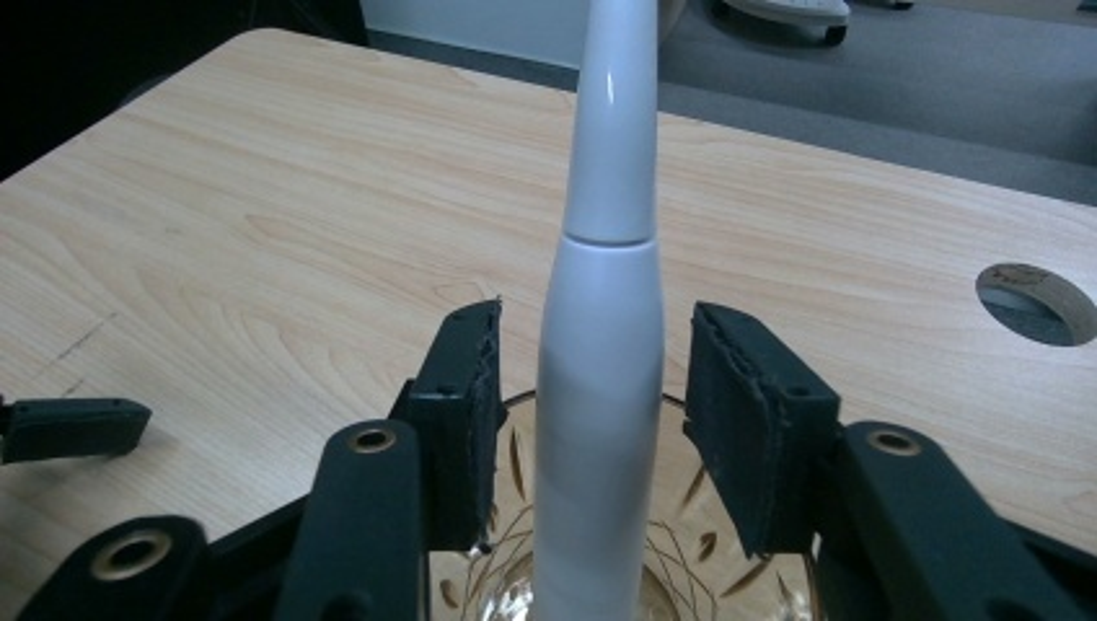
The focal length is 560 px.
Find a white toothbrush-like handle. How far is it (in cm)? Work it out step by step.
Location: (609, 296)
Opposite edges: (544, 308), (662, 313)
Span in the image = sqrt((662 - 544)**2 + (313 - 308)**2) = 118 px
Real span ~ 2.0 cm
Distance from the camera = focal length * real span / span in the image = 560 * 2.0 / 118 = 9.5 cm
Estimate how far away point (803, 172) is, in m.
0.322
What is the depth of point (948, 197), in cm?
30.6
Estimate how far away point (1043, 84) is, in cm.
138.8
